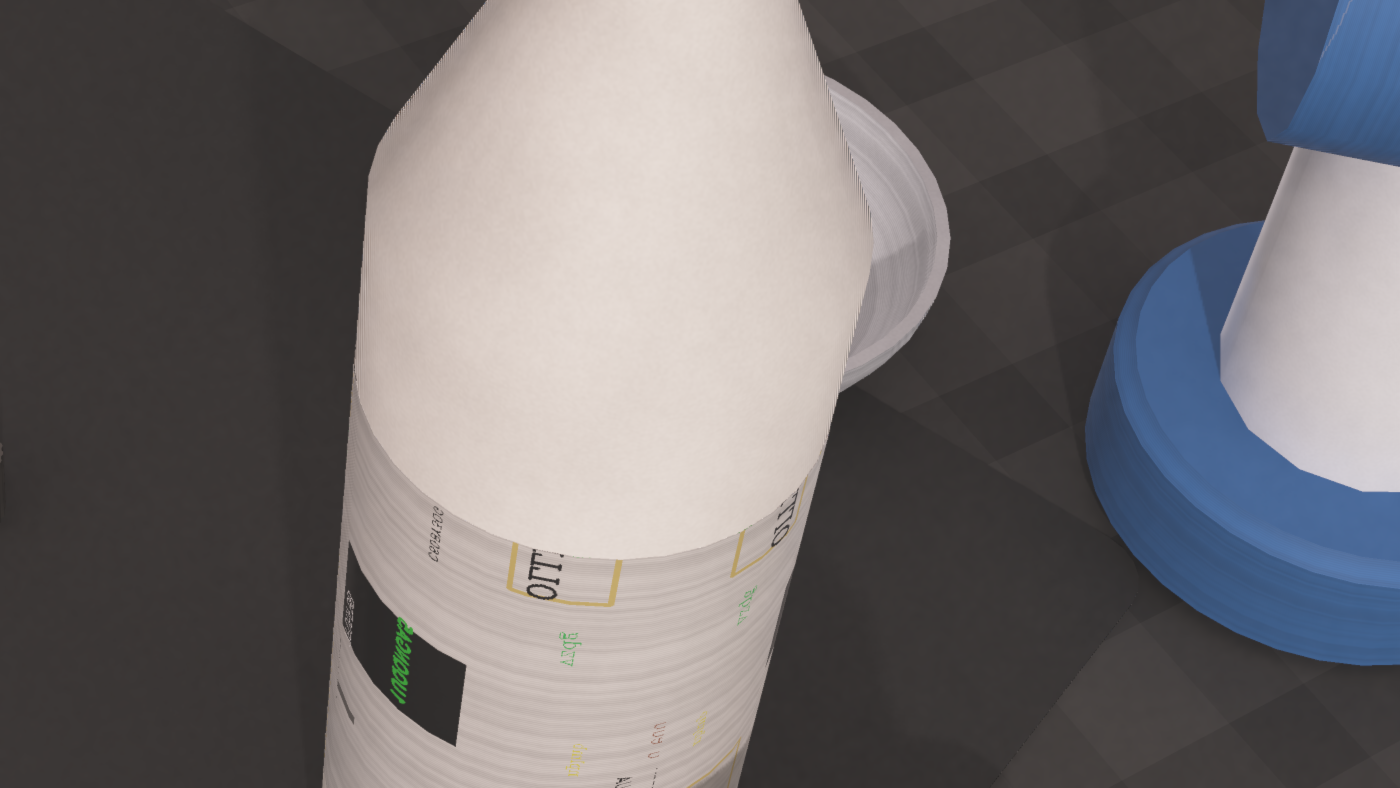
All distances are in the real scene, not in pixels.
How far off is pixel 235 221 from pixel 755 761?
18.3cm

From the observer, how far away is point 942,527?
66.1cm

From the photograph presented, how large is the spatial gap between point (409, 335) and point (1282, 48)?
0.220 meters

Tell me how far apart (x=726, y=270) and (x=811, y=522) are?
243 millimetres

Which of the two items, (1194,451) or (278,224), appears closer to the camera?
(1194,451)

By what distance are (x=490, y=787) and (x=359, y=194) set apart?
0.239 meters

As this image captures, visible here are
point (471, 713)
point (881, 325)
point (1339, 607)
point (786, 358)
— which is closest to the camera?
point (786, 358)

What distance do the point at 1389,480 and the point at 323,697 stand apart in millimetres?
227

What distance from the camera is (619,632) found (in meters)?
0.466

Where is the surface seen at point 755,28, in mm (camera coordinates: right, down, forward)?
(7, -49, 407)

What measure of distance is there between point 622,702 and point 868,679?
0.520ft

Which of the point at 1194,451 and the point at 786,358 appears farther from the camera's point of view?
the point at 1194,451

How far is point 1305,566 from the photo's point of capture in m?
0.627

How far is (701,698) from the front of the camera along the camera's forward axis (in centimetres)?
49.0

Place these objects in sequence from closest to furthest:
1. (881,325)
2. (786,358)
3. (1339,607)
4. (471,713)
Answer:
1. (786,358)
2. (471,713)
3. (1339,607)
4. (881,325)

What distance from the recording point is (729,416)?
0.433 metres

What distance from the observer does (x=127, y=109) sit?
28.05 inches

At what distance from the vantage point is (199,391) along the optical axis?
65.8 centimetres

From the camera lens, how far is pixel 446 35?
74.6 cm

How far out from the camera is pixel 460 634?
47.2 cm

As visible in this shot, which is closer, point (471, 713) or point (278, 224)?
point (471, 713)

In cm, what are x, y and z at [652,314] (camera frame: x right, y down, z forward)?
(-0.7, -1.1, 41.9)

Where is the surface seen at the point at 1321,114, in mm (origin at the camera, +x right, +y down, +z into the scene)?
(114, -51, 554)
